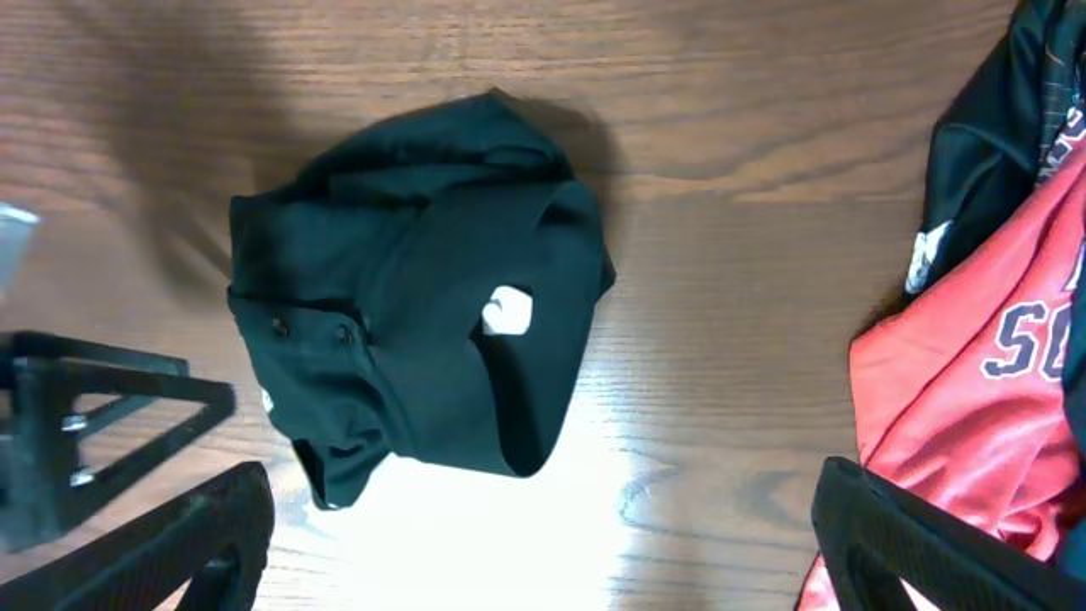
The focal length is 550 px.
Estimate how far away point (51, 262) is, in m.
0.390
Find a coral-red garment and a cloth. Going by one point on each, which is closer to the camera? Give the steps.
Coral-red garment: pixel (962, 433), depth ≈ 33.7 cm
Cloth: pixel (438, 213), depth ≈ 29.8 cm
Compare the depths: 29.8 < 33.7
Closer: cloth
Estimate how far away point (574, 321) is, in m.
0.315
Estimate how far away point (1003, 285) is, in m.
0.316
